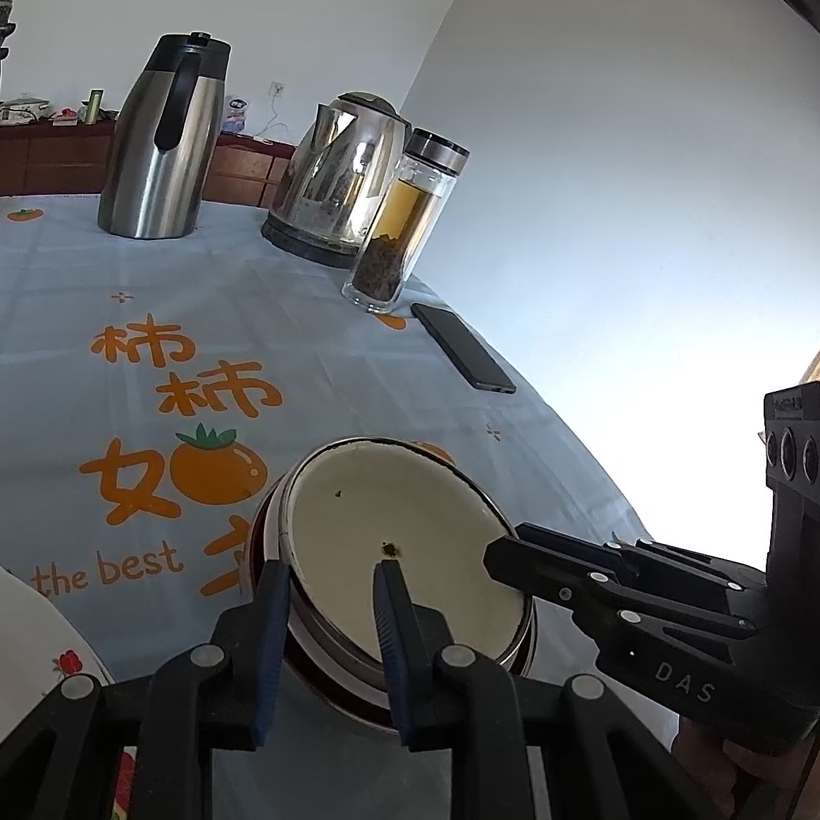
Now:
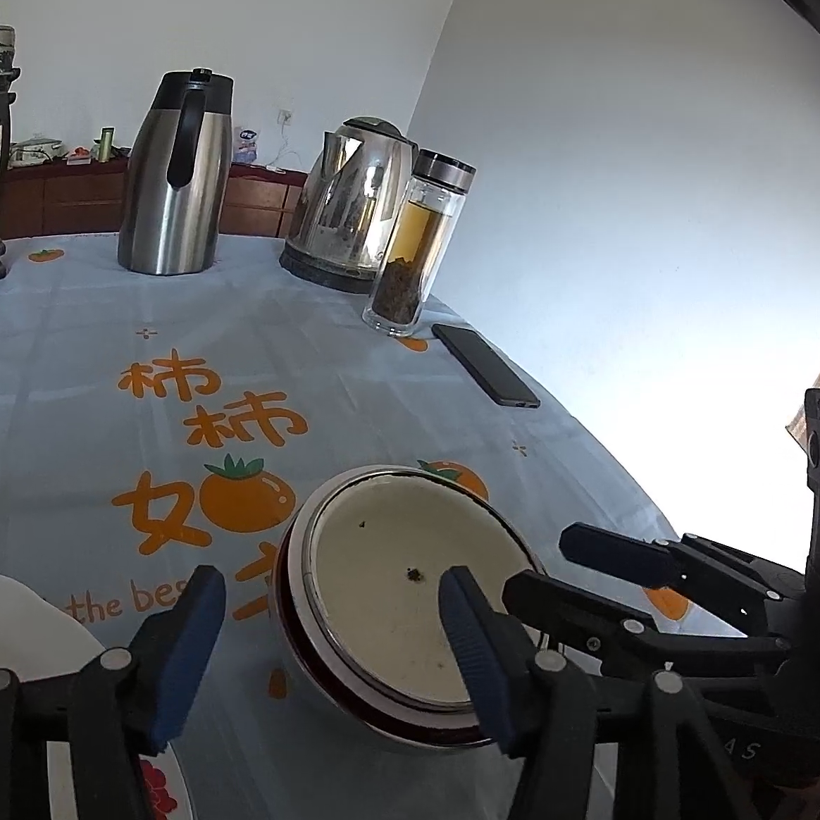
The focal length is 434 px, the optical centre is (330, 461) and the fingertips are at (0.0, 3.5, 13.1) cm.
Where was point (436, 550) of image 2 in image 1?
[411, 523]
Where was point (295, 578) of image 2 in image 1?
[271, 547]
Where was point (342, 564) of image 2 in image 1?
[316, 535]
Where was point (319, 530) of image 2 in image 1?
[295, 494]
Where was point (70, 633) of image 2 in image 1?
[36, 609]
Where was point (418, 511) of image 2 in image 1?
[397, 480]
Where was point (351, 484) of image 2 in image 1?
[329, 447]
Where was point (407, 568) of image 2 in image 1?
[382, 542]
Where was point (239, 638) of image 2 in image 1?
[207, 614]
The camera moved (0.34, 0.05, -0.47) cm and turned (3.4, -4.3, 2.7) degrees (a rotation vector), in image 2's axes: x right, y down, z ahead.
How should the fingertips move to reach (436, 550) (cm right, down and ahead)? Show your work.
In image 1: (411, 523)
Lens distortion: too large to triangulate
Depth by eye ≈ 19.4 cm
Right of the camera ≈ 4.9 cm
Down from the camera ≈ 4.1 cm
Offset = (right, down, depth) - fingertips = (4.9, 4.1, 19.4) - (0.0, 3.5, 13.1) = (4.9, 0.6, 6.3) cm
If I closed now, would that point be between the fingertips? no
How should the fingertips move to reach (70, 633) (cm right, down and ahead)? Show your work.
In image 1: (36, 609)
Lens distortion: too large to triangulate
Depth by eye ≈ 12.4 cm
Right of the camera ≈ -9.2 cm
Down from the camera ≈ 6.1 cm
Offset = (right, down, depth) - fingertips = (-9.2, 6.1, 12.4) - (0.0, 3.5, 13.1) = (-9.2, 2.6, -0.7) cm
If I closed now, would that point be between the fingertips? no
